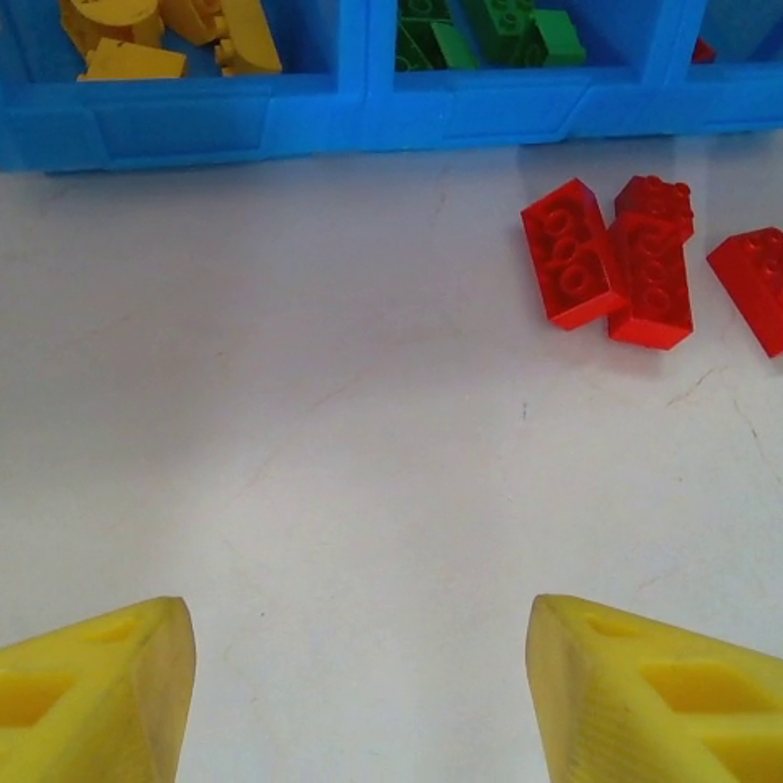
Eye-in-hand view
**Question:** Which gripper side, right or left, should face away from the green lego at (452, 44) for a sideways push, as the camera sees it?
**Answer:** Left

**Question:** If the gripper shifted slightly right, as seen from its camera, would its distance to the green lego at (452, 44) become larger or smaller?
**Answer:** Smaller

